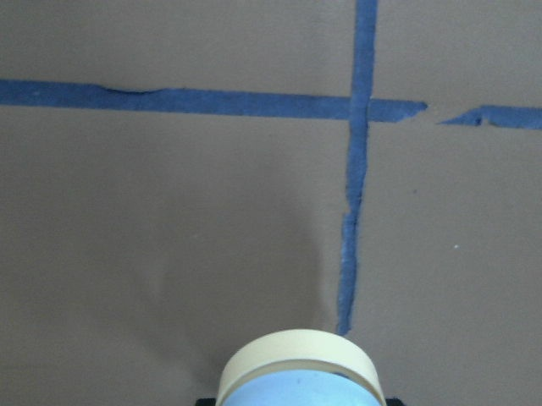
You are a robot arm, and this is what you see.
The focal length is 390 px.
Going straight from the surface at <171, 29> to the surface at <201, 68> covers 1.9 centimeters.
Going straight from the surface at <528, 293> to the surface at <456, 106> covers 10.3 centimeters.
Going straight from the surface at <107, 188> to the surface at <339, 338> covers 11.1 centimeters.
